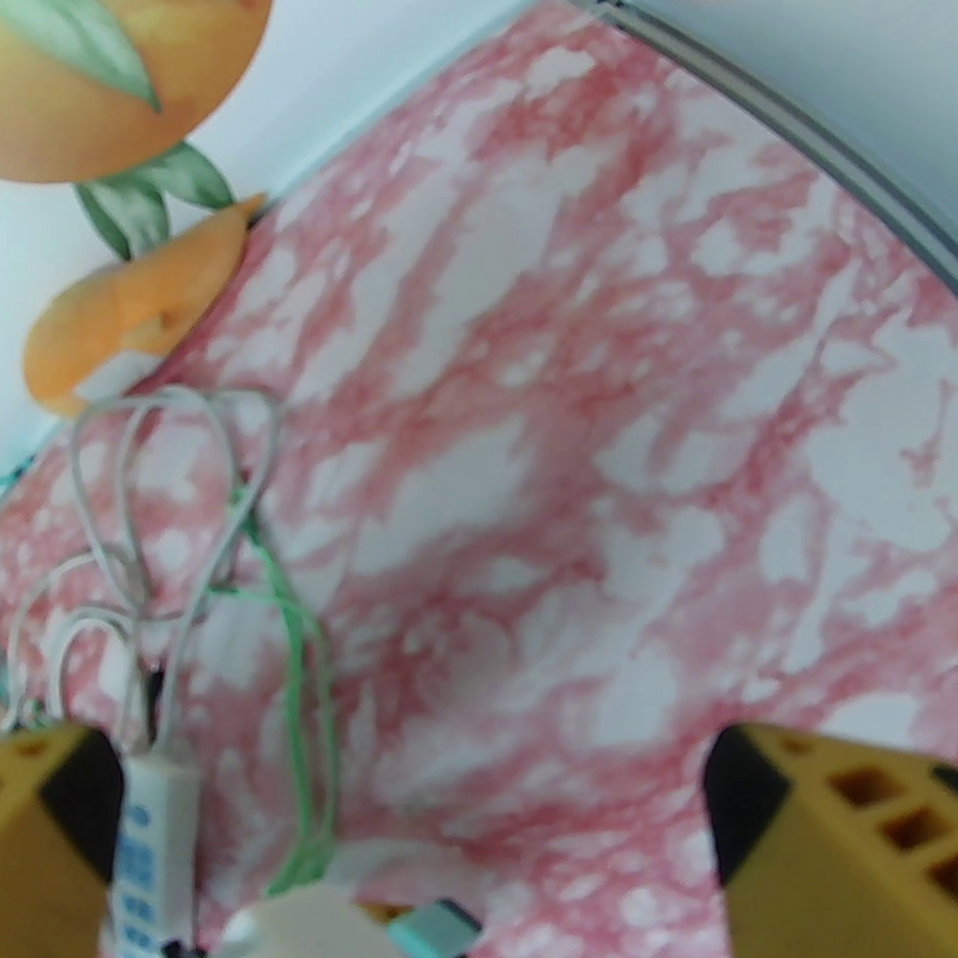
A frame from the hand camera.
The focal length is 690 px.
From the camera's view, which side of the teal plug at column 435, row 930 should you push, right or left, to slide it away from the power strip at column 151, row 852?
Left
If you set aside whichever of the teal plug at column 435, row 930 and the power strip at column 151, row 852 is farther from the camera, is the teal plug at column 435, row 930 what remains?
Yes
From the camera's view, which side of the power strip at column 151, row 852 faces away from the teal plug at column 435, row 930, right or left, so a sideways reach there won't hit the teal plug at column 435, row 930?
Left
